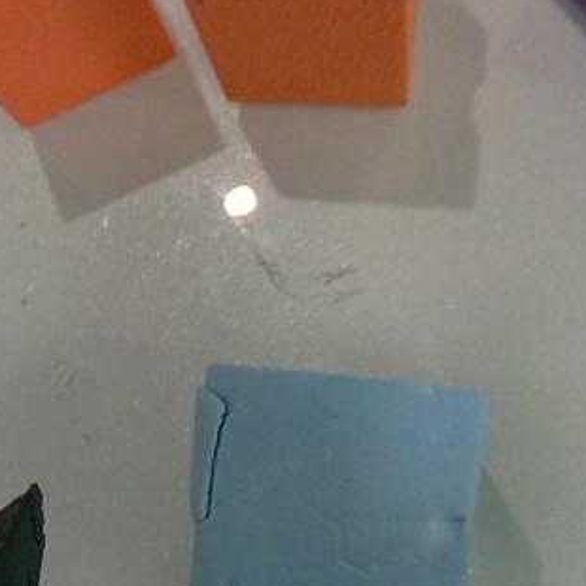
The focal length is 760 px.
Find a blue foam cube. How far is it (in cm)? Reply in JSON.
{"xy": [331, 481], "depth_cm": 14.6}
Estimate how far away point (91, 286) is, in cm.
24.0
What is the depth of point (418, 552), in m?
0.140
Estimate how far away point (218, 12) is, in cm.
19.9
